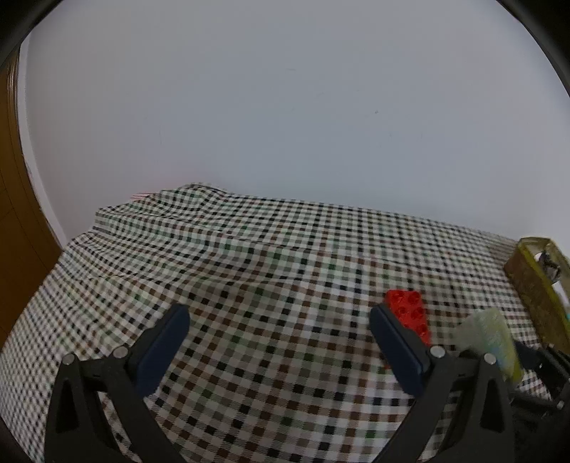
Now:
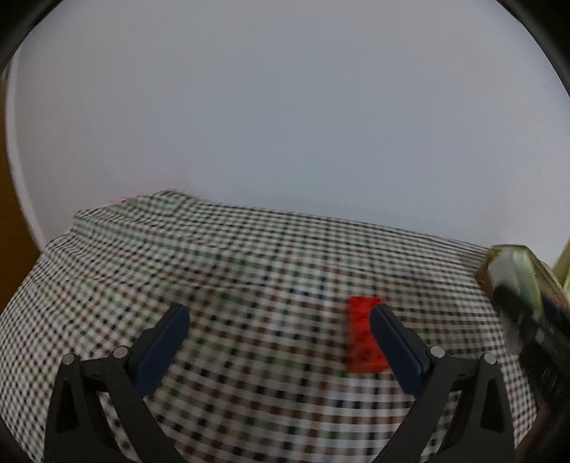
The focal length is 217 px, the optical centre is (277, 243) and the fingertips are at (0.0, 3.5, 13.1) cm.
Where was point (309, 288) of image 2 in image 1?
[344, 282]
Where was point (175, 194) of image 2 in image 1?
[200, 188]
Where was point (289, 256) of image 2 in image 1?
[323, 249]
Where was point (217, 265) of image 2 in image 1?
[249, 259]
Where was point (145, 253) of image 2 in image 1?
[172, 248]
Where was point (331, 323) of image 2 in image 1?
[368, 317]
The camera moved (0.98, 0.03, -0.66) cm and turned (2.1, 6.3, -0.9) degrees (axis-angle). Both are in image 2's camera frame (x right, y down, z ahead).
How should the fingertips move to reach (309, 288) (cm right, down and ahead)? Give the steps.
In image 1: (344, 282)
Lens distortion: too large to triangulate
Depth by eye: about 19.5 cm
Right of the camera: about 2.9 cm
Down from the camera: about 4.2 cm
Offset = (right, down, depth) - fingertips = (2.9, 4.2, 19.5) - (0.0, 3.5, 13.1) = (2.9, 0.7, 6.4) cm
If I closed now, would that point be between the fingertips? no
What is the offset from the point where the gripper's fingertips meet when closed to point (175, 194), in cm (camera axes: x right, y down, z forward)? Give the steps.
In image 1: (200, 188)
Lens distortion: too large to triangulate
Depth by eye: about 29.9 cm
Right of the camera: about -15.6 cm
Down from the camera: about -7.3 cm
Offset = (right, down, depth) - fingertips = (-15.6, -7.3, 29.9) - (0.0, 3.5, 13.1) = (-15.6, -10.8, 16.8) cm
If I closed now, would that point be between the fingertips? no
